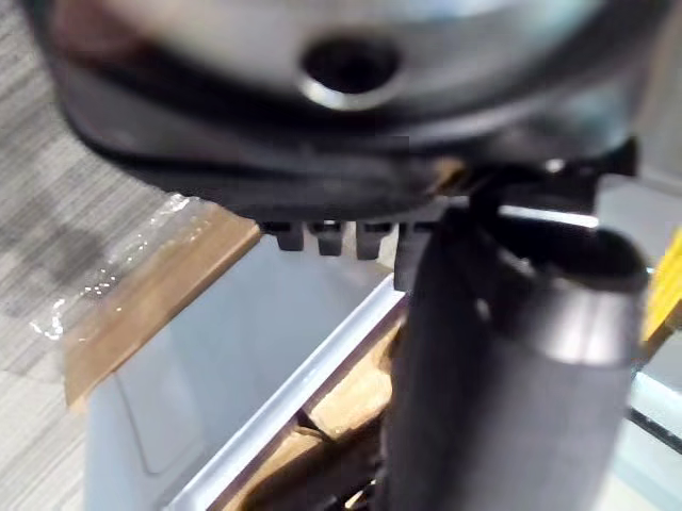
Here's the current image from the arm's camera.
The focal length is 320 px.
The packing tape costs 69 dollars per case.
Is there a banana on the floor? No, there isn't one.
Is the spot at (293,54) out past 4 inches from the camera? no
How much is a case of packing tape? A case of packing tape costs 69 dollars.
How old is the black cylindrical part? The photo doesn't show how old it is.
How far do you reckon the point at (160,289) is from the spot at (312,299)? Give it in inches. roughly 13.5 inches
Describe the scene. Dark, shiny equipment fills the top and right of a blurry close-up view. Below it are a pale, flat-sided object with a brown strip along one edge, some clear plastic and some brown material. A grey, streaky surface shows at the left, and something yellow is at the right edge.
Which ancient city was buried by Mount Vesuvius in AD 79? Pompeii was buried when Mount Vesuvius erupted in AD 79.
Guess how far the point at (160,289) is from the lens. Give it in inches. roughly 22.7 inches
